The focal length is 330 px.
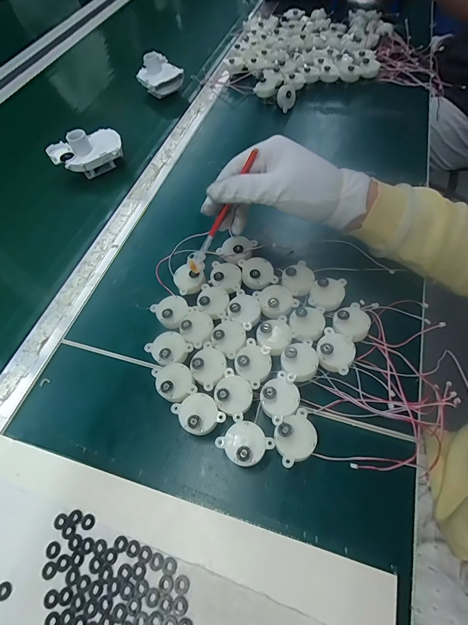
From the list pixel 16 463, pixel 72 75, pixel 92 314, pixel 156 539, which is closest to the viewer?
pixel 156 539

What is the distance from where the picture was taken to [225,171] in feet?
0.926

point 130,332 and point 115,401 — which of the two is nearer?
point 115,401

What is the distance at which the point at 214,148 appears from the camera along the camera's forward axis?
0.500 metres

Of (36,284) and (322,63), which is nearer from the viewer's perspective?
(322,63)

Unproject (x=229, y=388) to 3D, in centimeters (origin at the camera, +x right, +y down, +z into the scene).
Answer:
(-0.4, 6.4, 27.7)

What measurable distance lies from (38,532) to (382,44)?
2.720ft

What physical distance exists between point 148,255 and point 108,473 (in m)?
0.237

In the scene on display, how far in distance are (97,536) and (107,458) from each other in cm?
5.5

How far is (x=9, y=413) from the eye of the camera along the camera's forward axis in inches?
12.15

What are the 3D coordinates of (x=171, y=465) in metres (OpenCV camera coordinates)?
(-0.052, 0.128, 0.273)

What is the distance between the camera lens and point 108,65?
6.316ft

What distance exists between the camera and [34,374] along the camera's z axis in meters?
0.328

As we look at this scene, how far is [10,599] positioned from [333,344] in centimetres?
30.9

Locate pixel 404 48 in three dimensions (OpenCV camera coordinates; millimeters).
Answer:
(297, -460, 569)

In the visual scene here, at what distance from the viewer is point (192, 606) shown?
22.3 centimetres

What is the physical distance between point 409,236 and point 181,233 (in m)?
0.252

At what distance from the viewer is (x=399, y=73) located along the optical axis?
54.5cm

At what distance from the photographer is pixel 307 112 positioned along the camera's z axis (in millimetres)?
528

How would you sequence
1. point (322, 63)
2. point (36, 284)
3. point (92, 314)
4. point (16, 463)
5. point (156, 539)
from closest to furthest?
1. point (156, 539)
2. point (16, 463)
3. point (92, 314)
4. point (322, 63)
5. point (36, 284)

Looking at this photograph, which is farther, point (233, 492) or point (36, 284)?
point (36, 284)

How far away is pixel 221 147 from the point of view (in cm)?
49.9

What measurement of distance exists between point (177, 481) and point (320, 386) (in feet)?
0.474
